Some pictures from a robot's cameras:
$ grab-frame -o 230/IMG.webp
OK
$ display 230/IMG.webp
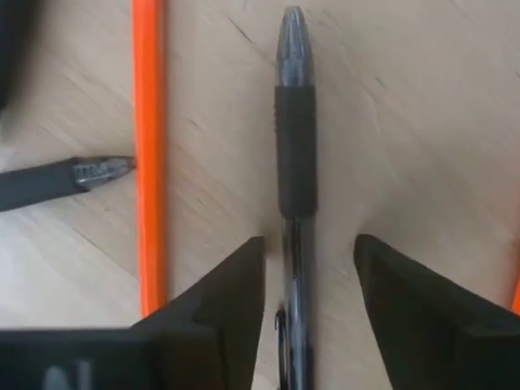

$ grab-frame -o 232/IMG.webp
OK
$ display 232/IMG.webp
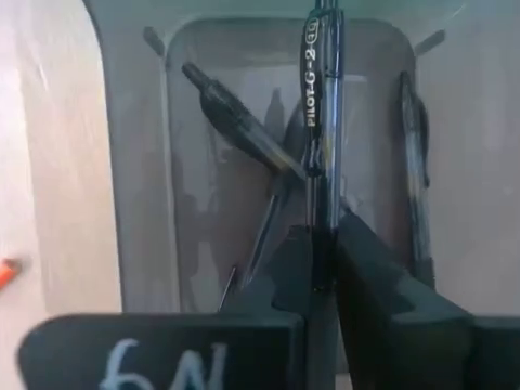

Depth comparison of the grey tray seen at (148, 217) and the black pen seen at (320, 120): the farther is the grey tray.
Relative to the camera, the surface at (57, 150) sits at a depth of 0.16 m.
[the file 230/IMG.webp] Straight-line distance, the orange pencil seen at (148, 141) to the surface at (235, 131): 0.02 m.
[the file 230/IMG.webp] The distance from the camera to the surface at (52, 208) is 0.10 m.
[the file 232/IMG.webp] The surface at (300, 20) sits 0.16 m from the camera.
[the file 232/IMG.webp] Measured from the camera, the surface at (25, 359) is 0.04 m away.
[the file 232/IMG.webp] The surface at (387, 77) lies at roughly 0.16 m from the camera.
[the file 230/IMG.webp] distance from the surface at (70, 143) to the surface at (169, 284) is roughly 0.05 m
